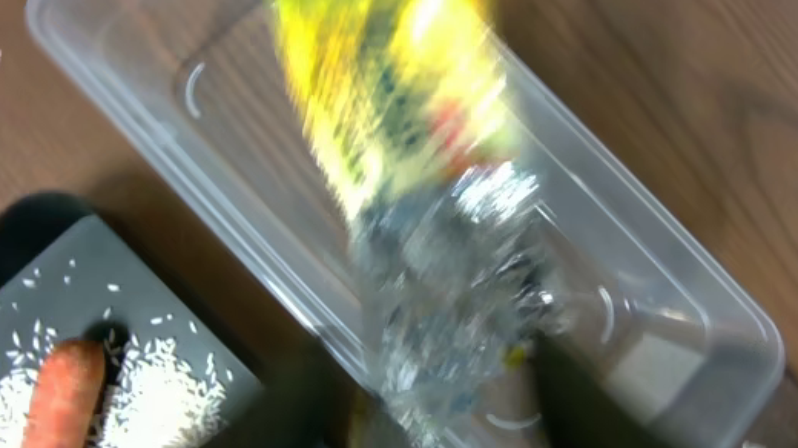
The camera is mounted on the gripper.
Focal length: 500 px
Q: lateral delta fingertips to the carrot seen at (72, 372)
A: Left: 169 millimeters
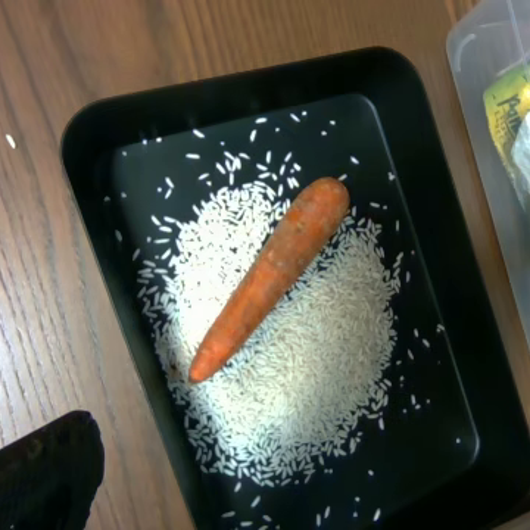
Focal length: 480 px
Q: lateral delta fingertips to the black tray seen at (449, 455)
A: Right: 80 millimeters
